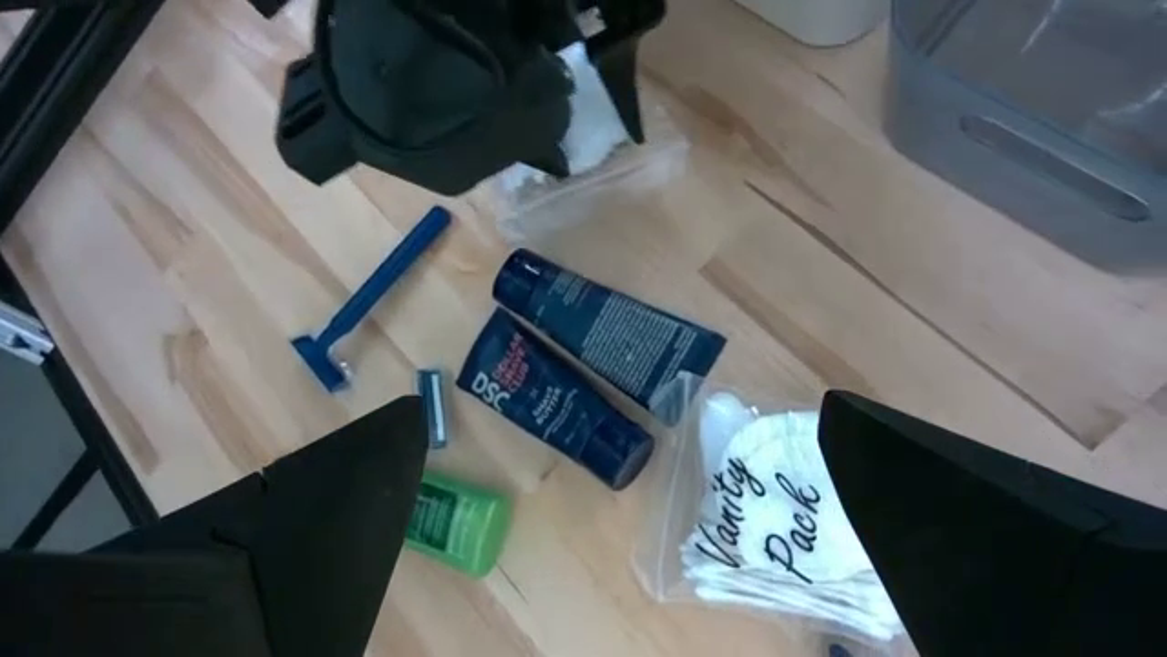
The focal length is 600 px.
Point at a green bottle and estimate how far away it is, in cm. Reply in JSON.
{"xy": [460, 522], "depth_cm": 26.3}
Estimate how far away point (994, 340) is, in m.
0.229
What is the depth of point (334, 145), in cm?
20.1
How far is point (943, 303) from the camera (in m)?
0.236
